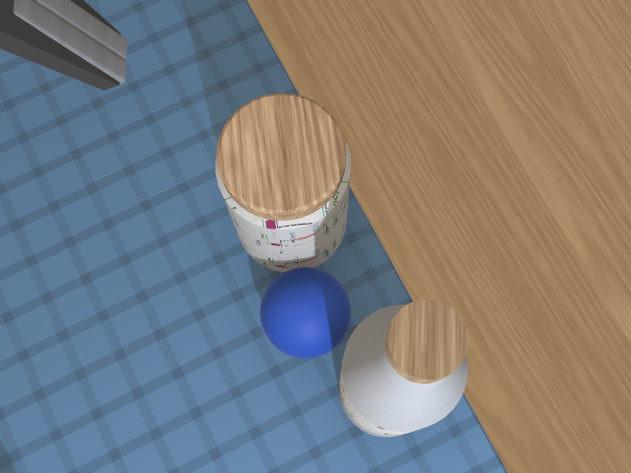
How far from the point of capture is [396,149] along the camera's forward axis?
4.948 ft

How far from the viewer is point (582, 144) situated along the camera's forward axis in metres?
1.51

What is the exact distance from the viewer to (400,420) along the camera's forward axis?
0.38 m

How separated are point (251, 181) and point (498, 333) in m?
1.07

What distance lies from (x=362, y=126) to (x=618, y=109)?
1.555 ft

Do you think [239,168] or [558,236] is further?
[558,236]

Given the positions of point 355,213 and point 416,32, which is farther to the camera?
point 416,32

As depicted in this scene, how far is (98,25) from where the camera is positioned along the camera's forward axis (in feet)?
0.79

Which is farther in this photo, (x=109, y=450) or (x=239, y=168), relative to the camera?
(x=109, y=450)

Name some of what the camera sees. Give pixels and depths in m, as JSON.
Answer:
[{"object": "bottle", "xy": [404, 368], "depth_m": 0.304}, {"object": "jar", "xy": [285, 179], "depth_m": 0.428}]

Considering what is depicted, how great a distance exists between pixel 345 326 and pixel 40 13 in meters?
0.32

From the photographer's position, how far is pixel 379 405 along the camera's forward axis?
0.38 m

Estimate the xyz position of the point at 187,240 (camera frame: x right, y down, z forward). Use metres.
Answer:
(-0.086, 0.003, 0.557)

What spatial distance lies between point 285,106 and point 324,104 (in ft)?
3.64

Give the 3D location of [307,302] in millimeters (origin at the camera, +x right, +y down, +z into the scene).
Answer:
(-5, 39, 487)

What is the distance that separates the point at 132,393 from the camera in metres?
0.53

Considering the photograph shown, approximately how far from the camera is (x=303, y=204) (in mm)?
424

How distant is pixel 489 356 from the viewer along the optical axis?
1.41 m
